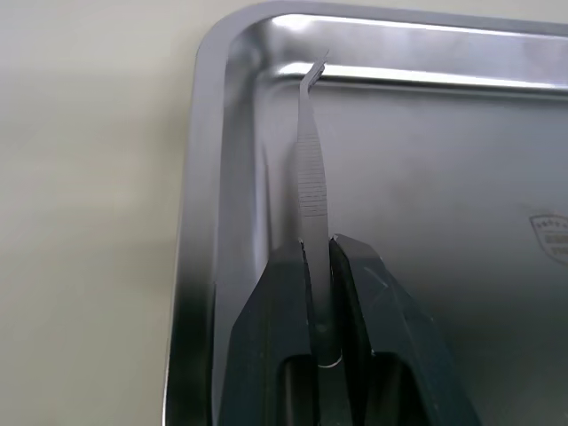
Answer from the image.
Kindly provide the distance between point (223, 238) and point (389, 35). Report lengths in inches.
5.5
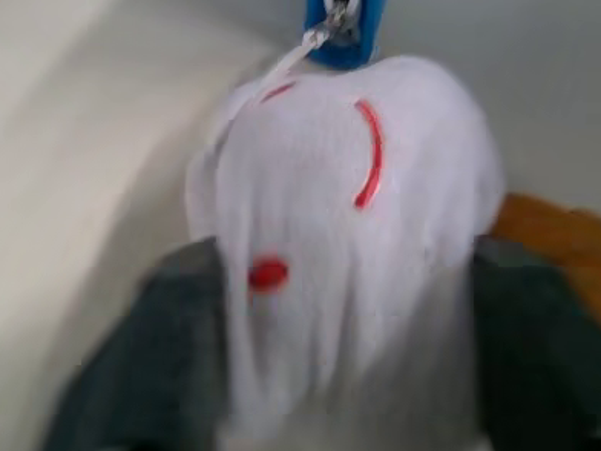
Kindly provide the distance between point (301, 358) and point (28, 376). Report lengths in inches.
2.4
